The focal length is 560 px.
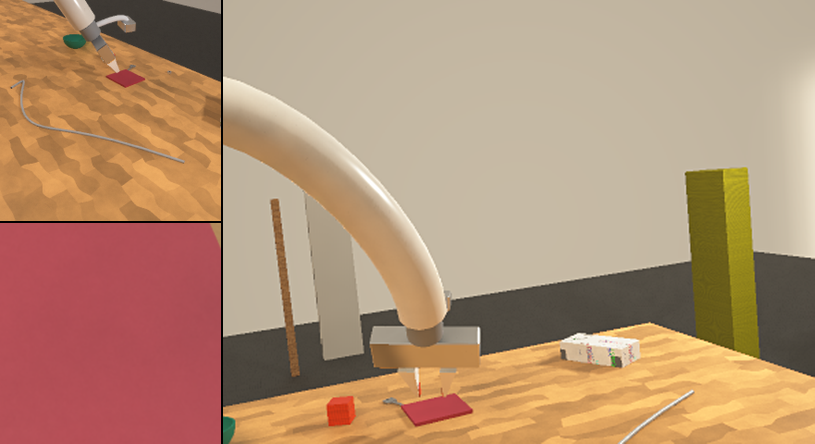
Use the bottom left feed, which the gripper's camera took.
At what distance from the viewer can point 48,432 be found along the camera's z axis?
152 mm

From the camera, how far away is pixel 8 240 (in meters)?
0.156

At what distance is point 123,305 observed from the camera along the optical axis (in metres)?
0.155

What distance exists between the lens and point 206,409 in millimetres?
153
